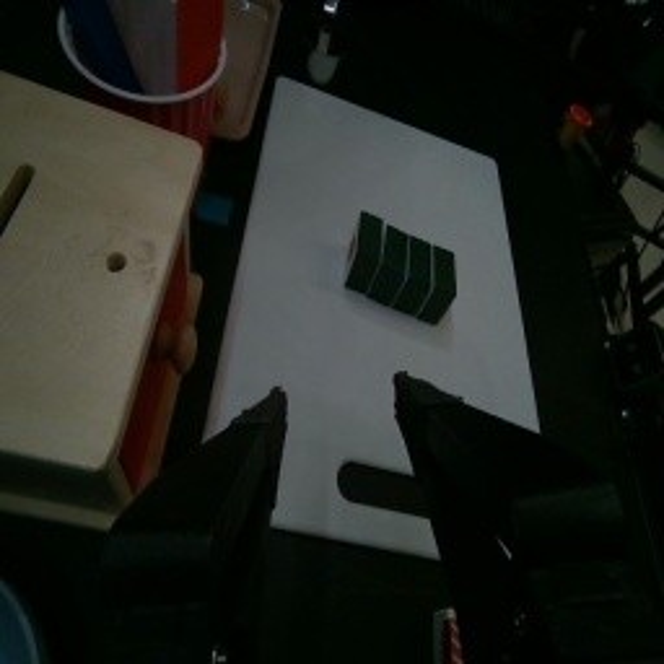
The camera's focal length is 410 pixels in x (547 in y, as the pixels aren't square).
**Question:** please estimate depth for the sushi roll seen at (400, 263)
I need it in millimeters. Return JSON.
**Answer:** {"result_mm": 332}

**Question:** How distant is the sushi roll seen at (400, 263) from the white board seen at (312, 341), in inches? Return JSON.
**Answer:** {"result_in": 3.4}

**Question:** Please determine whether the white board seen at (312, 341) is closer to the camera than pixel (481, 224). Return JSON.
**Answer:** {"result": true}

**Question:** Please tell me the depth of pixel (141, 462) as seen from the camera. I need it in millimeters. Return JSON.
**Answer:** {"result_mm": 242}

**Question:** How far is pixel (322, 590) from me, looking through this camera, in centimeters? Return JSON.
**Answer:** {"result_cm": 25.6}

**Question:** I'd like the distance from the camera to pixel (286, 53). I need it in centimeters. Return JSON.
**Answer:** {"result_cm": 46.3}

